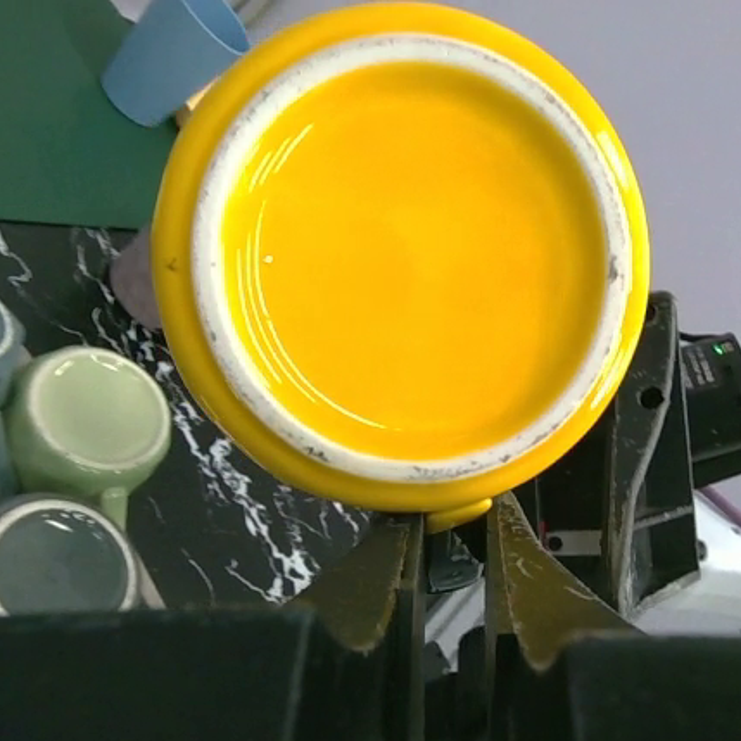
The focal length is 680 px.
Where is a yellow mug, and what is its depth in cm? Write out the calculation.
Pixel: (403, 240)
Edge pixels: (221, 76), (581, 435)
Apparent span = √((581 - 221)² + (435 - 76)²) = 508 px
Actual span ≈ 7.9 cm
Depth = focal length · actual span / apparent span = 680 · 7.9 / 508 = 10.6 cm
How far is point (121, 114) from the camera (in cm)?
64.1
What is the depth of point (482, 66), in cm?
10.1
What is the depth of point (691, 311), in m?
0.715
